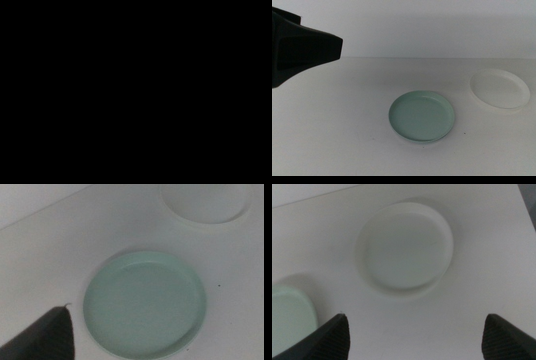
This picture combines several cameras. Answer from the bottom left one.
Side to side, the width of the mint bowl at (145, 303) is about 19cm.
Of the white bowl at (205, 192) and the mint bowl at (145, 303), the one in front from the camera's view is the mint bowl.
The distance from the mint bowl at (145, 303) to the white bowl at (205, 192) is 28cm.
